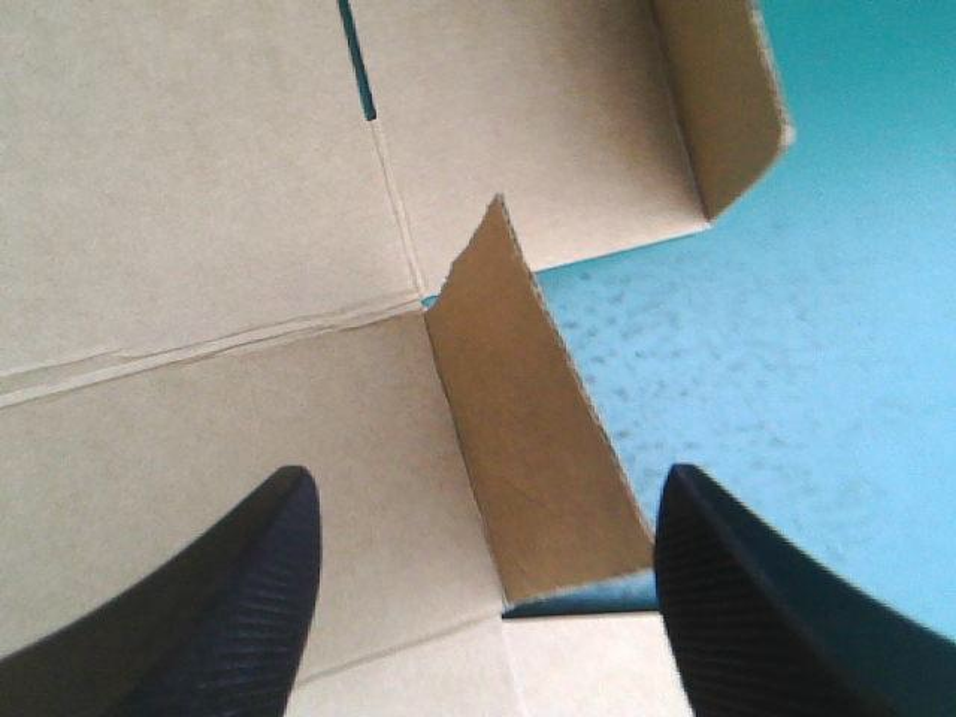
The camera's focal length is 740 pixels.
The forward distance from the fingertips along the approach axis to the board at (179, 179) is 120 mm.
